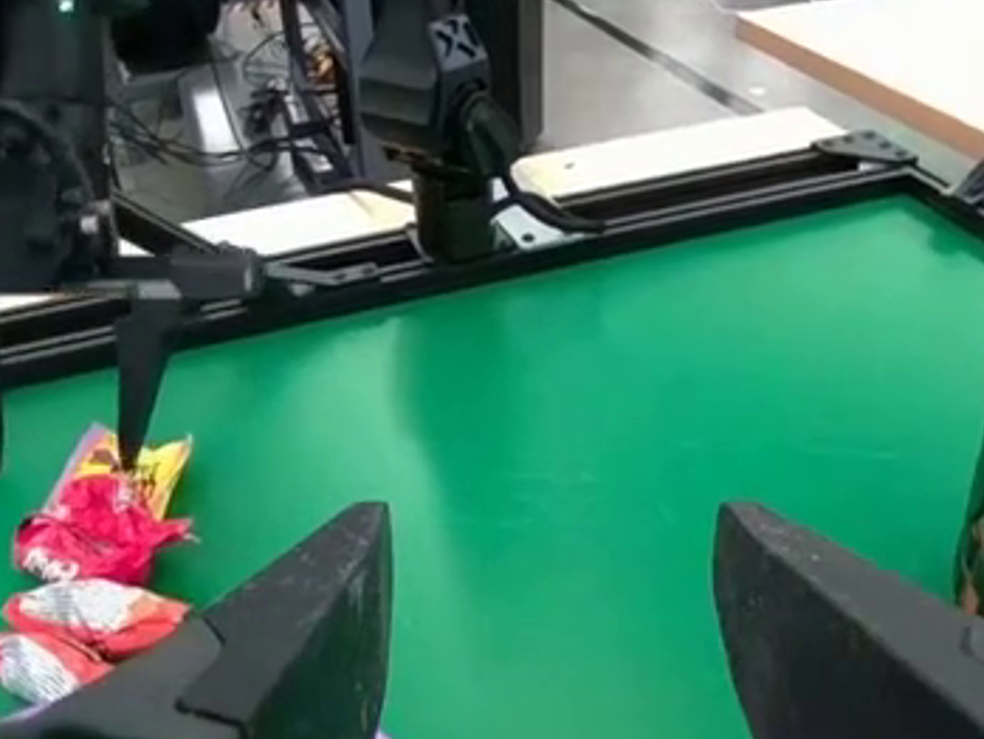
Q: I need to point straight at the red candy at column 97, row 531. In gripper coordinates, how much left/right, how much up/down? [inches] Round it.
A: 8 in to the left; 6 in down
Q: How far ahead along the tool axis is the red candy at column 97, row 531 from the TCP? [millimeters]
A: 299 mm
